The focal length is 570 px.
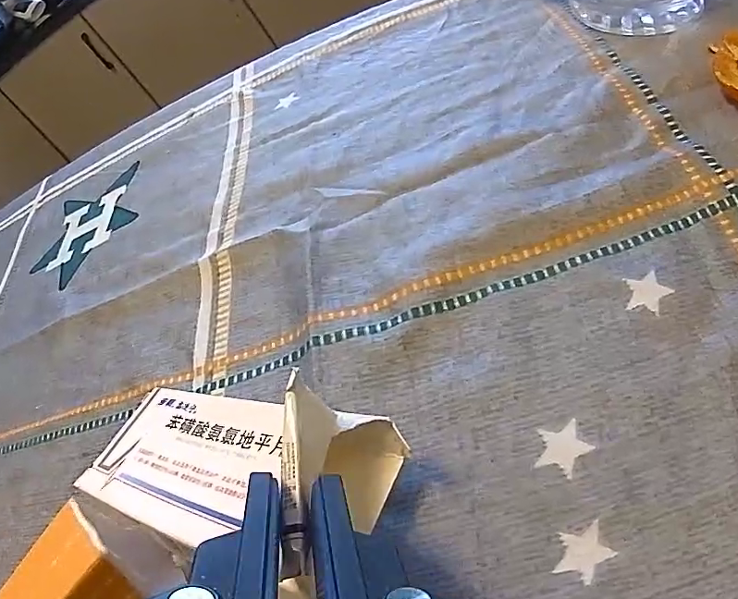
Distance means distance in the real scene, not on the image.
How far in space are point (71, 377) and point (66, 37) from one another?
1.367 meters

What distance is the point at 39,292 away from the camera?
327mm

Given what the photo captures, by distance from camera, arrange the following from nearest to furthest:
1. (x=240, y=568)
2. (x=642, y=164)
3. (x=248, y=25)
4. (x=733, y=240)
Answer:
(x=240, y=568), (x=733, y=240), (x=642, y=164), (x=248, y=25)

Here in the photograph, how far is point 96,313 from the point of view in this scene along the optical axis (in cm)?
27.9

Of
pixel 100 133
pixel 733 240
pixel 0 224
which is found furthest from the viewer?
pixel 100 133

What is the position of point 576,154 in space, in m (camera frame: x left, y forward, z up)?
(-0.083, 0.209, 0.057)

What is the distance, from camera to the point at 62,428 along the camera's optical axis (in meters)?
0.234

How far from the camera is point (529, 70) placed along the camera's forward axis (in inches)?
10.04

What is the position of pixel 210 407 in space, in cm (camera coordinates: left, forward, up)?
(4.9, 17.0, -3.4)

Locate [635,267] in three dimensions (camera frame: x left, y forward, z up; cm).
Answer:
(-8.7, 16.9, 1.1)

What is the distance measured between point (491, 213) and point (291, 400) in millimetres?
115

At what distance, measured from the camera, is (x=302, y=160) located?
283 mm

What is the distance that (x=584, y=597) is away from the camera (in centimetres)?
11.9

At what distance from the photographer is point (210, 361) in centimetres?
22.0

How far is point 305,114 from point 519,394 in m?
0.218

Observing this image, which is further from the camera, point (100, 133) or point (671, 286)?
point (100, 133)

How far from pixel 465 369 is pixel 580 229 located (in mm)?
65

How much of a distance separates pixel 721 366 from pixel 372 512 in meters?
0.108

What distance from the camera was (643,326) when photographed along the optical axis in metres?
0.156

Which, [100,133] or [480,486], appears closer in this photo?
[480,486]

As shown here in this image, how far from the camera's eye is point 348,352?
19.4cm

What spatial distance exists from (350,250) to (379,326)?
4.2cm

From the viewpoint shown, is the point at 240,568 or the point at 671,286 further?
the point at 671,286
